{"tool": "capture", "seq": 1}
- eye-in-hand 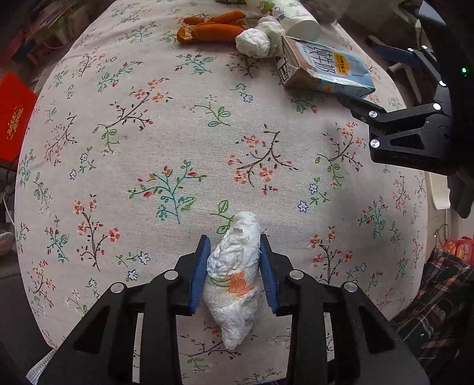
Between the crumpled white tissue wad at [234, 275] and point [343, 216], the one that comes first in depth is the crumpled white tissue wad at [234, 275].
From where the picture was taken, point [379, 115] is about 3.6 inches away.
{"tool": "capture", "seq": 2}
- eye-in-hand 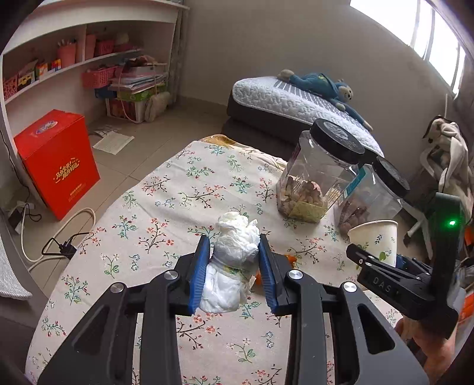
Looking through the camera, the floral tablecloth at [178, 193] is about 11.9 inches away.
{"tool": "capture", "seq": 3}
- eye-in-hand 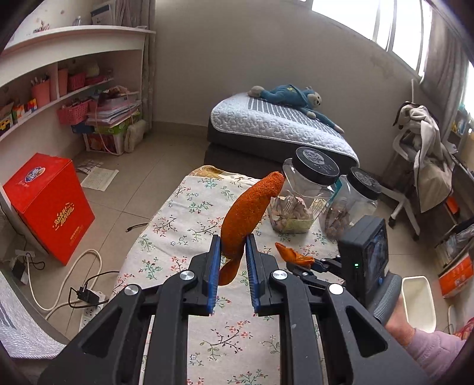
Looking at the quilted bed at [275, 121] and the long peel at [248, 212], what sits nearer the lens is the long peel.
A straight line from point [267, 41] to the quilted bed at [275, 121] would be 26.6 inches long.
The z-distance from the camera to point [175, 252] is 12.0 inches.
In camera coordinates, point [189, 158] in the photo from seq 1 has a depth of 5.1 inches.
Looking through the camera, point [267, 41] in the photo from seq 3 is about 30.0 inches away.
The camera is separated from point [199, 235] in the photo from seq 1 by 4.9 inches.
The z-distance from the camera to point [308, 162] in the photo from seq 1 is 5.6 inches.
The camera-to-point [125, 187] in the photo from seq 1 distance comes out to 4.7 inches.
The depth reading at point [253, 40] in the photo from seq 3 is 30.2 inches.
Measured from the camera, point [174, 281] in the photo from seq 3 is 2.8 inches away.
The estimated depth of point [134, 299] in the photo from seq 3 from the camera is 2.2 inches.
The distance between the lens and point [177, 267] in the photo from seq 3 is 11.2 inches.
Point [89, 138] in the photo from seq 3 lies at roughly 33.9 inches from the camera.
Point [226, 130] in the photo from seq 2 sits 23.4 inches from the camera.
